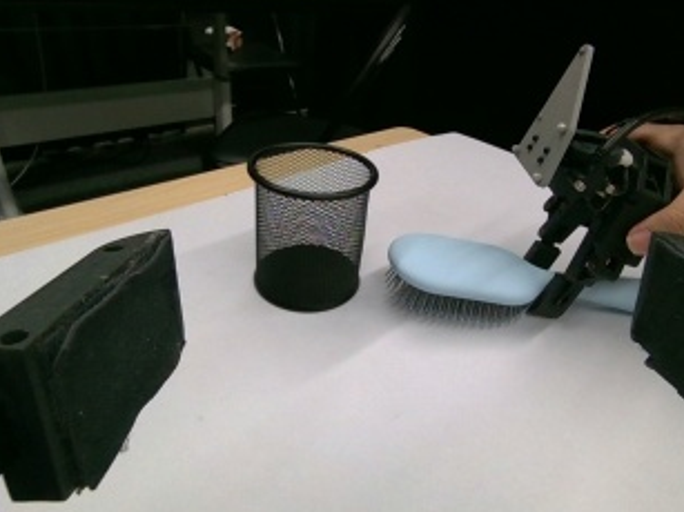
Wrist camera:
### width of the cup less than 10 centimetres?
yes

### In the picture, would the light blue hairbrush be moved right or left to get to the cup?
left

### Up or down in the image: which way must the light blue hairbrush move to reach the cup?
up

